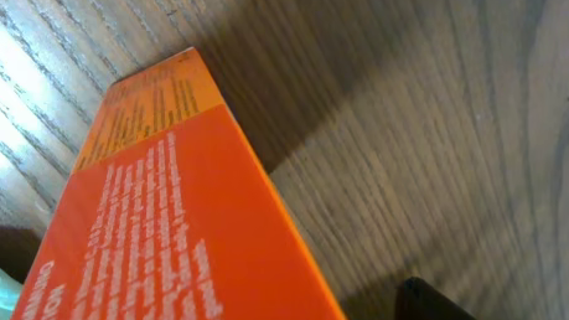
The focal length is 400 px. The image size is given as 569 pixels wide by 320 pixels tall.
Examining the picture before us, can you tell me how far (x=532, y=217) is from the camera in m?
0.246

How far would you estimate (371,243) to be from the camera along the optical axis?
0.721ft

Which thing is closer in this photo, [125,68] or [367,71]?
[125,68]

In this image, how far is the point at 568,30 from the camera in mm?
198

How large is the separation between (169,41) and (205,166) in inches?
3.73

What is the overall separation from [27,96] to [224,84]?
73mm

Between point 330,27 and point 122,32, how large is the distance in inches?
3.20

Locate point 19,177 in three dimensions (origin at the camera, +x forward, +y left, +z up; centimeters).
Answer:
(15.5, 10.6, -0.7)

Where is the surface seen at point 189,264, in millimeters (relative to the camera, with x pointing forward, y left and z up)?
(53, 13, -14)

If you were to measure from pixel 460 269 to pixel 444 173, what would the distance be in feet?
0.241

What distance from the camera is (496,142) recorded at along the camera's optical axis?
0.214 metres

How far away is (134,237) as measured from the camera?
0.202 feet

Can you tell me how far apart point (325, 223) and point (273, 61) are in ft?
0.287

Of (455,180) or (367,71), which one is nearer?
(367,71)

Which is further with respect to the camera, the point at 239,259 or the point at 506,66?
the point at 506,66

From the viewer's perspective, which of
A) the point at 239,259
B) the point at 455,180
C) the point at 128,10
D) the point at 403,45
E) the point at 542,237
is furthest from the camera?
the point at 542,237

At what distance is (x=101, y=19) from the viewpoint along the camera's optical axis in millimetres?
141

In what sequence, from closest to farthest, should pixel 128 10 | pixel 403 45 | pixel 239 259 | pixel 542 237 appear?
pixel 239 259 < pixel 128 10 < pixel 403 45 < pixel 542 237

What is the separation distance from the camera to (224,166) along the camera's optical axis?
7.1 centimetres

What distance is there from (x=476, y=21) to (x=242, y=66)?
108 mm

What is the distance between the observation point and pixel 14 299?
15.4 cm

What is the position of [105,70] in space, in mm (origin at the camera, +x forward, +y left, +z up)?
(148, 67, 34)

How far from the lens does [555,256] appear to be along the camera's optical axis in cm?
26.7
